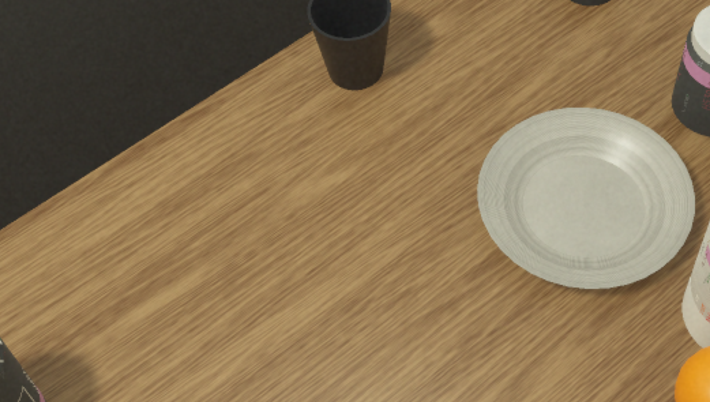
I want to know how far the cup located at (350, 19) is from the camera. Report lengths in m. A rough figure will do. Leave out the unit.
1.05
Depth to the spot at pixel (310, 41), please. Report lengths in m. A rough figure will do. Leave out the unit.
1.09
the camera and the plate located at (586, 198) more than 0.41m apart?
Yes.
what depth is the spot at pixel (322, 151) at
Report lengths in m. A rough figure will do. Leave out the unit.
1.02
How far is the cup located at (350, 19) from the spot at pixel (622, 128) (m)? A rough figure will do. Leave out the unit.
0.27
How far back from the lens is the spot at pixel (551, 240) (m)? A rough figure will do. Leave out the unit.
0.95
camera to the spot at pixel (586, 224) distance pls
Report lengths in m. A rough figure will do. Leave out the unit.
0.95
